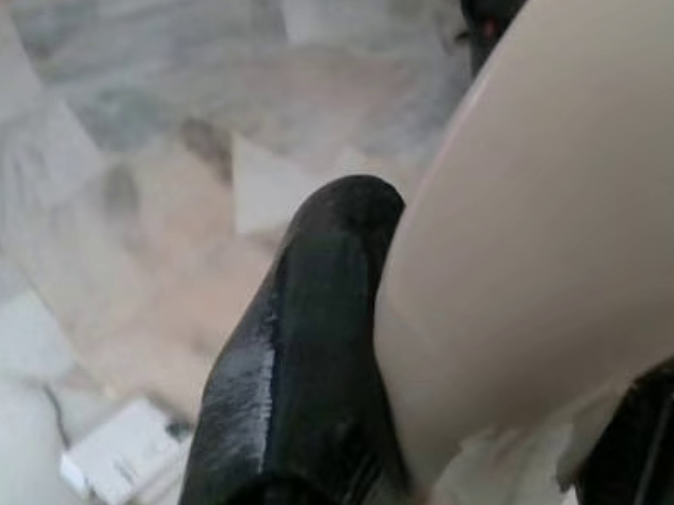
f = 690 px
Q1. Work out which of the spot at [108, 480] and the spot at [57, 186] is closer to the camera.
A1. the spot at [108, 480]

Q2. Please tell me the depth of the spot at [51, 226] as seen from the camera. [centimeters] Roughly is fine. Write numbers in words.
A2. one hundred eighteen centimetres

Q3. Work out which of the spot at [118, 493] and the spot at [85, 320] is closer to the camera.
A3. the spot at [118, 493]

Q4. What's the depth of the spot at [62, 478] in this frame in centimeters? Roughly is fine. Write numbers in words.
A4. eighty-nine centimetres

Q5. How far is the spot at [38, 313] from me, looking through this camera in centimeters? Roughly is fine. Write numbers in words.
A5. one hundred six centimetres

